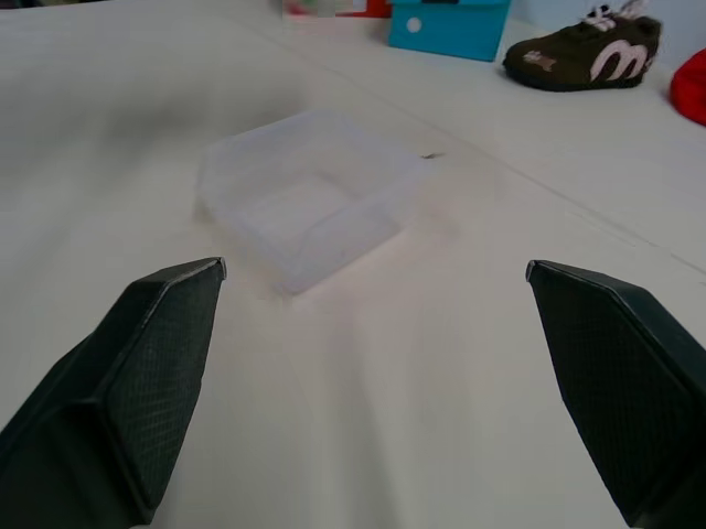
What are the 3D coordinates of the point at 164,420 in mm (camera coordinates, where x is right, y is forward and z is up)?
(-29, 69, -26)

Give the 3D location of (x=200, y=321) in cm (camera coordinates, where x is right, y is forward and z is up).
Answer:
(-2.9, 8.7, -1.2)

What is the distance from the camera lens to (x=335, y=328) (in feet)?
0.748

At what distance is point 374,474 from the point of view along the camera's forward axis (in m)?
0.170

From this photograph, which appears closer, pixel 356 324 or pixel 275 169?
pixel 356 324

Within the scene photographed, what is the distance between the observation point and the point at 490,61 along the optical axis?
55.4 cm

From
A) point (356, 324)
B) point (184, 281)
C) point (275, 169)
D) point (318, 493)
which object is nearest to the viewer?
point (184, 281)

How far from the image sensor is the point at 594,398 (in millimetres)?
74

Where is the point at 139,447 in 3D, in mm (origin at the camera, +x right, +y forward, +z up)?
(-30, 62, -27)

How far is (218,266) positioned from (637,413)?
0.272 feet

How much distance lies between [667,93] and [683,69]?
0.088ft

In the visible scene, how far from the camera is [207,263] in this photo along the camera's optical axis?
0.093 meters

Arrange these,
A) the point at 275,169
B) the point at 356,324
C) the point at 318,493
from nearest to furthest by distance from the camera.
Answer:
the point at 318,493, the point at 356,324, the point at 275,169

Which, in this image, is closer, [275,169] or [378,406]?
[378,406]

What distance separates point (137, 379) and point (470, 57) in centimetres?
59.9

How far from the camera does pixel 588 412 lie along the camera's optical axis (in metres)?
0.076

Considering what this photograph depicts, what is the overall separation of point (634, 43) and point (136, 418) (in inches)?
24.21

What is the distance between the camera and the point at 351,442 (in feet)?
0.589

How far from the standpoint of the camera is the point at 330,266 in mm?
262

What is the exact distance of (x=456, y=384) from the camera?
20.1 cm

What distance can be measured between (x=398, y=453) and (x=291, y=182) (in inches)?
8.24

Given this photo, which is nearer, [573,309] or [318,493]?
[573,309]

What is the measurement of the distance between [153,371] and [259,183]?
26.4 centimetres
